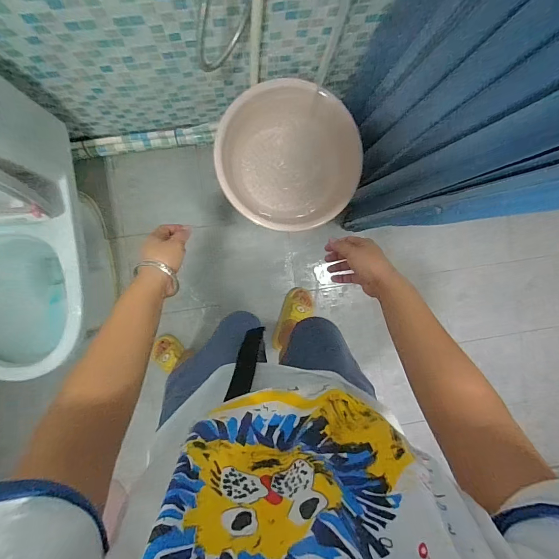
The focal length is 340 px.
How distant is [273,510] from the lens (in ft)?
0.79

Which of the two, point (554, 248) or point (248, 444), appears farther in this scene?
point (554, 248)

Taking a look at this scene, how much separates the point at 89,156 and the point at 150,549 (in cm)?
125.2

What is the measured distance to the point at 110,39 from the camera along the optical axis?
705mm

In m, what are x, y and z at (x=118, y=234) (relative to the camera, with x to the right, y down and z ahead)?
(-0.609, -0.170, 1.289)

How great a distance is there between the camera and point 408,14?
70.7 centimetres

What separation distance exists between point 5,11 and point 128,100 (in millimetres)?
371

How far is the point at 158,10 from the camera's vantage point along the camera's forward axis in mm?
651

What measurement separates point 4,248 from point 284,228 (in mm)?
790

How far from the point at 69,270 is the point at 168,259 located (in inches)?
22.50

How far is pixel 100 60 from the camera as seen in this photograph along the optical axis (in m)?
0.77

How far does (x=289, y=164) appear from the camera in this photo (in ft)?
3.39

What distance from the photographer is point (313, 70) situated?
3.020 feet

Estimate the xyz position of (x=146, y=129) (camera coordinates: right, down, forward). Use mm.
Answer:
(-439, -494, 1127)

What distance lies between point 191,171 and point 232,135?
0.34 meters

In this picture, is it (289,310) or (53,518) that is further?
(289,310)

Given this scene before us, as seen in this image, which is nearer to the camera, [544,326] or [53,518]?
[53,518]

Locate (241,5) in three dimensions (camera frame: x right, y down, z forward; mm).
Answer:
(-73, -536, 667)

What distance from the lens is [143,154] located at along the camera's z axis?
1215mm

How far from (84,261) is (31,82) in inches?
17.11

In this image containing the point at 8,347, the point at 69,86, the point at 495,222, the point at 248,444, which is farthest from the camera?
the point at 495,222

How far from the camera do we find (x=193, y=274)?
4.336 ft

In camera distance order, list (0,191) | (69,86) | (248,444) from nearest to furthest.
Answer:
(248,444)
(0,191)
(69,86)
